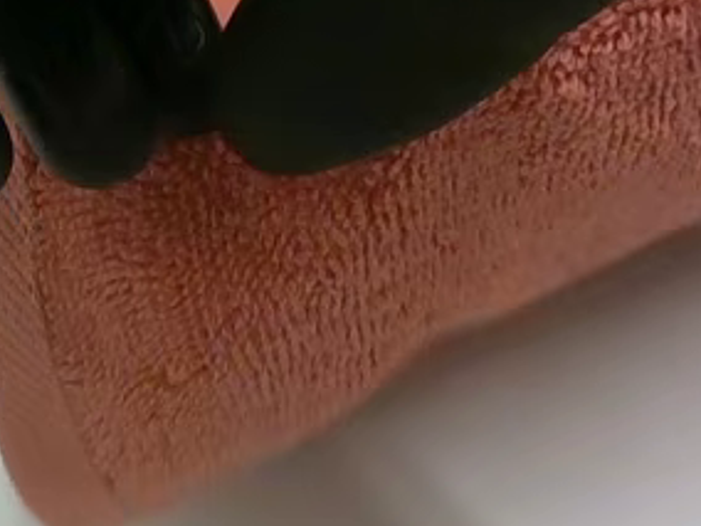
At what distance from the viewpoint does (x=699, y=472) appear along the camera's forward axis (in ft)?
0.79

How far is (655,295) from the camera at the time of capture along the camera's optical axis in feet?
0.90

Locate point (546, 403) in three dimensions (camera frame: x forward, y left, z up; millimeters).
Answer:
(261, -49, -36)

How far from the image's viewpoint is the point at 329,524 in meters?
0.26

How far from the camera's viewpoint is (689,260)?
277mm

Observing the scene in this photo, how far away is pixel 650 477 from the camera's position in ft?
0.80

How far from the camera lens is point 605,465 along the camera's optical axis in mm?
248

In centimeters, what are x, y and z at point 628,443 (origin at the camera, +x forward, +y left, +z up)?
(25.0, -6.6, -4.3)

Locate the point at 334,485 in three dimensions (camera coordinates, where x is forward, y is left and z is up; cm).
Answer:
(26.2, 0.5, -5.8)

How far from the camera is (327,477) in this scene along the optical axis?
264 mm

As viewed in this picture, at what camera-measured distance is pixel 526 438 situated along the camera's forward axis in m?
0.26

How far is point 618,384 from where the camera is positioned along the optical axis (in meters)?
0.26
